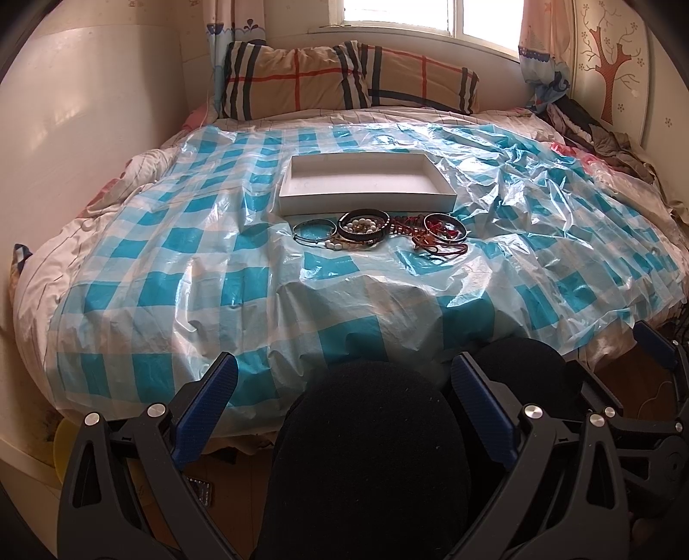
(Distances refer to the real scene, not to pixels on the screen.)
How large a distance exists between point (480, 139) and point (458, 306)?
0.768 m

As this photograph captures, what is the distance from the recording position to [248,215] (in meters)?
0.366

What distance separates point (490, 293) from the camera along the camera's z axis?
20.5cm

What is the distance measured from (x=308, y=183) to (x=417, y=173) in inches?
8.47

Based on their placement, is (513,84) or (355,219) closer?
(355,219)

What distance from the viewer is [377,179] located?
1.514ft

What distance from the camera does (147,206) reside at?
0.420 m

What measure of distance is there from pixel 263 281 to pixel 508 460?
0.228 meters

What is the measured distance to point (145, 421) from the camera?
5.4 cm

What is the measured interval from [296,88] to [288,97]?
0.051 meters

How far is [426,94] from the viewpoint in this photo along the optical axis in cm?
91.5

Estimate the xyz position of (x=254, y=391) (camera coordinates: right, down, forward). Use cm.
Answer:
(-6.4, 8.1, 17.4)

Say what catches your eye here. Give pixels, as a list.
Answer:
- white panel (86,108)
- white shallow box (366,185)

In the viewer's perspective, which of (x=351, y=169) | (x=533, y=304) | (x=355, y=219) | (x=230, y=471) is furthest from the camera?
(x=230, y=471)

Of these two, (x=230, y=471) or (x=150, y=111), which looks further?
(x=150, y=111)

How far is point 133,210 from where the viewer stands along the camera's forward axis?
396 mm

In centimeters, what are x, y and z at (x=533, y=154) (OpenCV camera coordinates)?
(58.7, -38.9, 58.8)

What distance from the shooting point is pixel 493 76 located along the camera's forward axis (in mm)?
907
